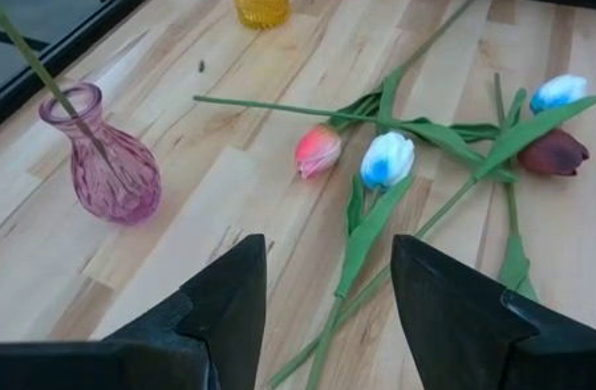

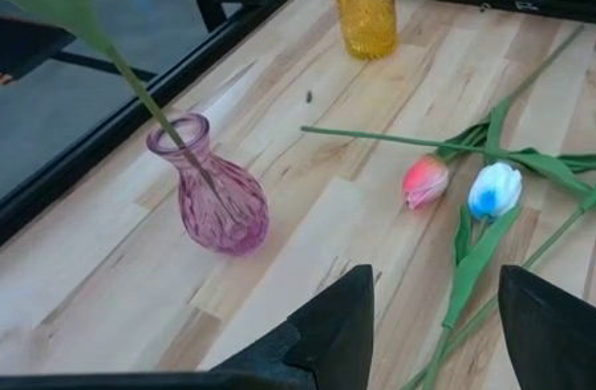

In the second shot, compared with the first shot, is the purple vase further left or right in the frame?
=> right
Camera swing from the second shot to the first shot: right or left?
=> right
